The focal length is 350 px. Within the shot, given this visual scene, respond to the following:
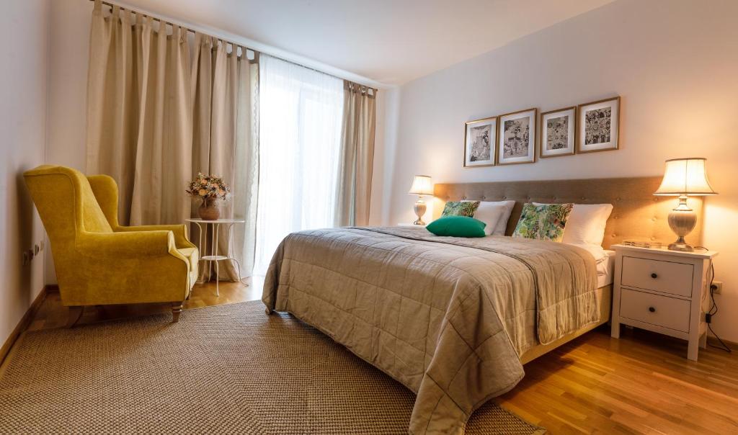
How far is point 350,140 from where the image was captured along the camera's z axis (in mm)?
4656

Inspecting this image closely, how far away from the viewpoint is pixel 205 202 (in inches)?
129

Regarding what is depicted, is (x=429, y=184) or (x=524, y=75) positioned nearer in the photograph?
(x=524, y=75)

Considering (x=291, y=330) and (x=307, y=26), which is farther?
(x=307, y=26)

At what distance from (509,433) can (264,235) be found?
3.26 m

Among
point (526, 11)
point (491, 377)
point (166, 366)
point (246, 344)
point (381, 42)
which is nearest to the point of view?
point (491, 377)

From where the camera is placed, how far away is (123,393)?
1.51 meters

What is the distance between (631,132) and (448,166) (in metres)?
1.86

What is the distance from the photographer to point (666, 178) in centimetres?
232

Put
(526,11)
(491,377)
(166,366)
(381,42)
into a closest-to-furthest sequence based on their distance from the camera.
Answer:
(491,377) < (166,366) < (526,11) < (381,42)

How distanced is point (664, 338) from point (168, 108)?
4509 mm

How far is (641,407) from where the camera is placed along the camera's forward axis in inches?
62.3

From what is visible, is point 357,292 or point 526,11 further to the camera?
point 526,11

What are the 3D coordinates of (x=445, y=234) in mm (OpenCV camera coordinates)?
(555, 123, 2521)

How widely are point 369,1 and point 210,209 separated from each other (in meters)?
2.32

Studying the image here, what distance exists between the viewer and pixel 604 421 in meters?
1.46

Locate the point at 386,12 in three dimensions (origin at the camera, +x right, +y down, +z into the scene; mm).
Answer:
(156, -1813, 3082)

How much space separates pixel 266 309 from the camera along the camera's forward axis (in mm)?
2725

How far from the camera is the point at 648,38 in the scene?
8.63 ft

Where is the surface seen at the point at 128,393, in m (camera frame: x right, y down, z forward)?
(-1.04, 0.77, 1.51)

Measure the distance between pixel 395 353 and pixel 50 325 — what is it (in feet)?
7.46

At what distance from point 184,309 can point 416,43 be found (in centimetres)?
333

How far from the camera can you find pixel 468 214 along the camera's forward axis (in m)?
3.42
